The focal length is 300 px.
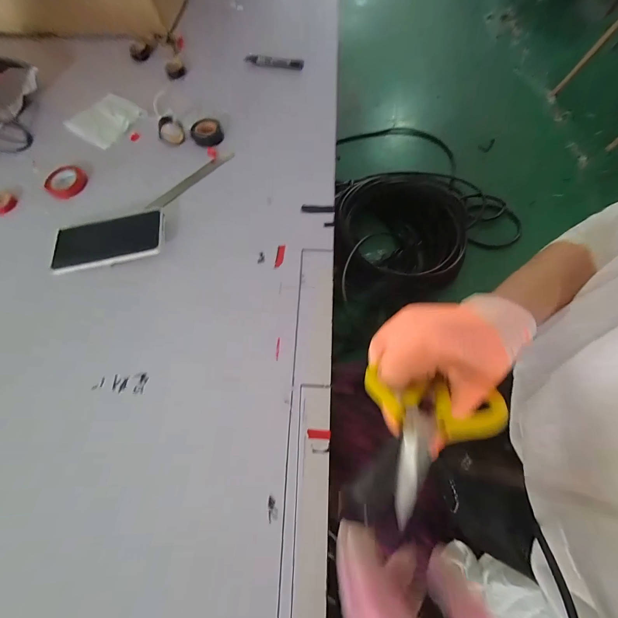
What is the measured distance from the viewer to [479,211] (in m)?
1.27

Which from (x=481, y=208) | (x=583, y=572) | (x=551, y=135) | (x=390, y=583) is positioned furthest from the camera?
(x=551, y=135)

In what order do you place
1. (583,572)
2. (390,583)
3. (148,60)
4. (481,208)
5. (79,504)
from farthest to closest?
(481,208), (148,60), (79,504), (583,572), (390,583)

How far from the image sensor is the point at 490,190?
1782mm

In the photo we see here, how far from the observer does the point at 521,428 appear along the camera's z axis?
27.1 centimetres

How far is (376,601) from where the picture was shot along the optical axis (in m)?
0.19

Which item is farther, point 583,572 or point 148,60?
point 148,60

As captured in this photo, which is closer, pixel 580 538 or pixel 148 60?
pixel 580 538

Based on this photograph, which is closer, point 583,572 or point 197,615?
point 583,572

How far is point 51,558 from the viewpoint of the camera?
39.0 centimetres

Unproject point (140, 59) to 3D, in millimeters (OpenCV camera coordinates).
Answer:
(-354, -525, 631)

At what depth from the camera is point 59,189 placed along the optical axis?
1.604 feet

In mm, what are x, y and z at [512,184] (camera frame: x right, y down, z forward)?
(1175, -716, 1731)

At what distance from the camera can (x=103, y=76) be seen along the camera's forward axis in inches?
26.07

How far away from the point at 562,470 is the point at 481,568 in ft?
0.60

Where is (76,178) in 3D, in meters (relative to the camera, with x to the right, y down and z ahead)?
(-0.383, -0.215, 0.495)

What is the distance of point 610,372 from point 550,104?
6.202 feet

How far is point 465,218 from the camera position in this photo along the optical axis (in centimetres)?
127.2

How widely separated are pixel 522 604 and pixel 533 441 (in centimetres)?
17.1

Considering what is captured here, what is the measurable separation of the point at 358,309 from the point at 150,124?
799 millimetres

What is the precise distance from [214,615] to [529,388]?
53.8cm

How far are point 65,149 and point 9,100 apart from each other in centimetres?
16.3

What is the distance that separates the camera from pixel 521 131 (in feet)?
5.08
